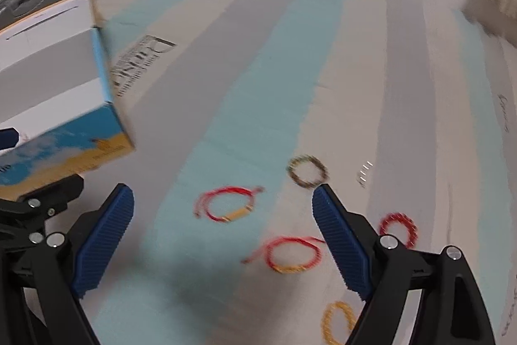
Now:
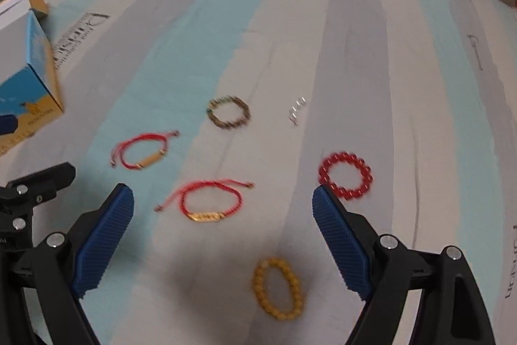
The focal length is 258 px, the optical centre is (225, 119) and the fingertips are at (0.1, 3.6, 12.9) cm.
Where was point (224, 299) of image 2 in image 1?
[297, 337]
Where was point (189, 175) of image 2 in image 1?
[274, 231]
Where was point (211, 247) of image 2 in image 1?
[291, 294]
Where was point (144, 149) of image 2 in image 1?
[230, 202]
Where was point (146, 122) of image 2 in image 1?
[230, 174]
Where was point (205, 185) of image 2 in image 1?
[289, 241]
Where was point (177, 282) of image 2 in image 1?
[259, 325]
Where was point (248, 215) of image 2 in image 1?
[325, 267]
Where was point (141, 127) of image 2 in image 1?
[225, 179]
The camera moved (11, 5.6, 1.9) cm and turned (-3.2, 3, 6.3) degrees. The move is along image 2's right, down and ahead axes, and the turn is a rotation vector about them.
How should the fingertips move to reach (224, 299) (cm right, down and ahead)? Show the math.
Same point in image 1: (297, 337)
Lens distortion: too large to triangulate
Estimated depth ≈ 23.4 cm
Right of the camera ≈ -0.1 cm
Down from the camera ≈ 19.8 cm
Offset = (right, down, depth) − fingertips = (-0.1, 19.8, 23.4) − (0.1, 3.6, 12.9) = (-0.2, 16.2, 10.5) cm
If I closed now, would that point be between the fingertips? no
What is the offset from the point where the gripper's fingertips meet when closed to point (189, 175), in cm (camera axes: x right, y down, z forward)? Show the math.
Same point in image 1: (274, 231)
Lens distortion: too large to triangulate
Estimated depth ≈ 31.5 cm
Right of the camera ≈ -4.5 cm
Down from the camera ≈ 7.0 cm
Offset = (right, down, depth) − fingertips = (-4.5, 7.0, 31.5) − (0.1, 3.6, 12.9) = (-4.6, 3.4, 18.6) cm
If I closed now, would that point be between the fingertips? no
